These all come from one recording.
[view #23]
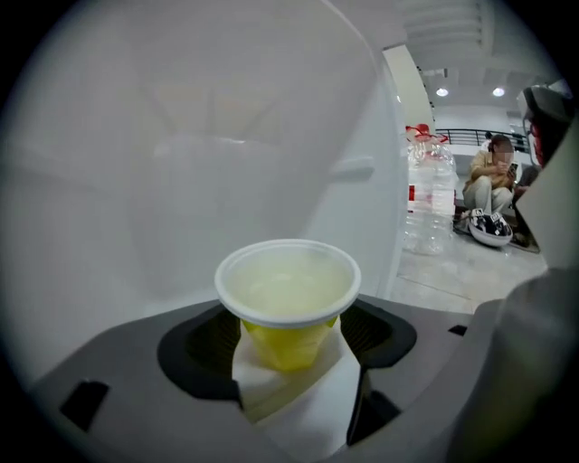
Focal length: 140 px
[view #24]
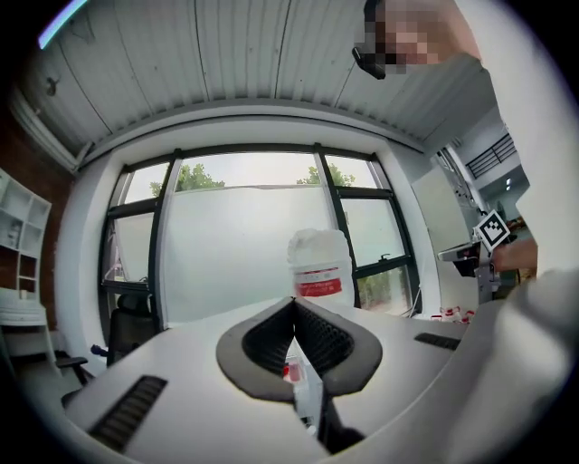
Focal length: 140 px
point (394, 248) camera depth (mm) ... 1308
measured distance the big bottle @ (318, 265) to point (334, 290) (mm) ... 111
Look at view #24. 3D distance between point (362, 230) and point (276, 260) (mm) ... 891
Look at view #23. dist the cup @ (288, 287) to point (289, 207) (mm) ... 113
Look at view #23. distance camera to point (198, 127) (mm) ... 118
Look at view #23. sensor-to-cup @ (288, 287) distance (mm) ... 107
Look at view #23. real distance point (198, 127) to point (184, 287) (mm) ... 194
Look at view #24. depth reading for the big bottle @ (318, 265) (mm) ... 504
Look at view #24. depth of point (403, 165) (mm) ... 1349
